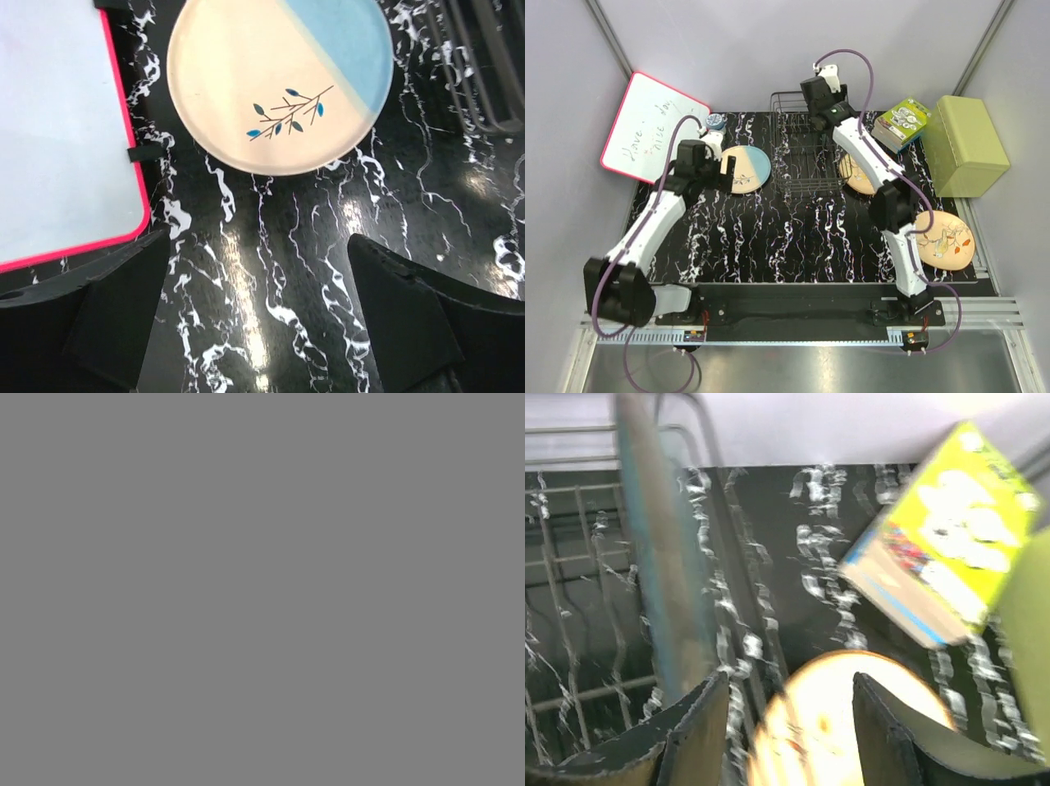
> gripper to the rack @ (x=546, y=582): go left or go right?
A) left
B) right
A)
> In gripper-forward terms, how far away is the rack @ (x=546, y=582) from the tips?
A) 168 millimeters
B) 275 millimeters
A)
